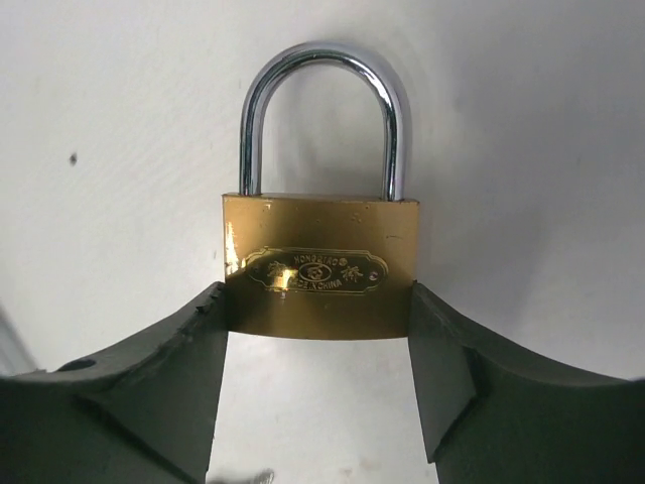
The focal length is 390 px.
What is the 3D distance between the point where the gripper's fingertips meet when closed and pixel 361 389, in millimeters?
55

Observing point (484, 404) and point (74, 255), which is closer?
point (484, 404)

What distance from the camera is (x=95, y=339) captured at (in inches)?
9.20

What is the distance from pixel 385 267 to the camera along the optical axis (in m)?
0.133

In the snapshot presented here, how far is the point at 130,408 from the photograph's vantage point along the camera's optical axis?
0.066 metres

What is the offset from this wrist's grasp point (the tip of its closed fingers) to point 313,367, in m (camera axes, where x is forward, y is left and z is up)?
(0.029, 0.003, -0.038)

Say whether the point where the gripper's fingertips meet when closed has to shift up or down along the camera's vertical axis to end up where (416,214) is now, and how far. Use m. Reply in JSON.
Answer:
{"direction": "up", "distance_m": 0.028}

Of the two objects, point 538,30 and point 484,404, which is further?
point 538,30

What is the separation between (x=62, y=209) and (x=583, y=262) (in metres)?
0.243

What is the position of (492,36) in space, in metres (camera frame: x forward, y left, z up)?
(0.118, -0.051, 0.063)

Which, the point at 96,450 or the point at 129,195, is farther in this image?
the point at 129,195

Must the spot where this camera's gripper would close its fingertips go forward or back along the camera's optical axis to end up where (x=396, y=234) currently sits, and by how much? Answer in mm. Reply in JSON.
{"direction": "back", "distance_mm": 19}

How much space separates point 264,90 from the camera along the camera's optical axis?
0.127 m

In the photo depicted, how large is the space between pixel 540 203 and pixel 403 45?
0.223 feet

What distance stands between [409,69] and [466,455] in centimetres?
11.3

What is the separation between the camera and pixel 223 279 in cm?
18.4

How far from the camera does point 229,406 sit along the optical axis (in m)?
0.207

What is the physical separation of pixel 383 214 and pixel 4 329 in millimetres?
292

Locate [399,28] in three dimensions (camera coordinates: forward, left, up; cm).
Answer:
(12.7, -2.5, 7.0)

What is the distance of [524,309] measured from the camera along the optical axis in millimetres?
137

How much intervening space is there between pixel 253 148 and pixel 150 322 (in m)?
0.130

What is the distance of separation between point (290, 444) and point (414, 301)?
0.380 ft

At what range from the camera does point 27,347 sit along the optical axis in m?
0.265

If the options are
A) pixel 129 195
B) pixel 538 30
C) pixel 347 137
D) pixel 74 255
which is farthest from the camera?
pixel 74 255

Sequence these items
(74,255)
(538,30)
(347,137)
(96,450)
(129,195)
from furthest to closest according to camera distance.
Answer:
1. (74,255)
2. (129,195)
3. (347,137)
4. (538,30)
5. (96,450)

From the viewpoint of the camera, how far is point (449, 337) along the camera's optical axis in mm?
95

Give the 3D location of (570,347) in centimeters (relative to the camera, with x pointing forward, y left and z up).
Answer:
(13.5, -8.6, -3.6)
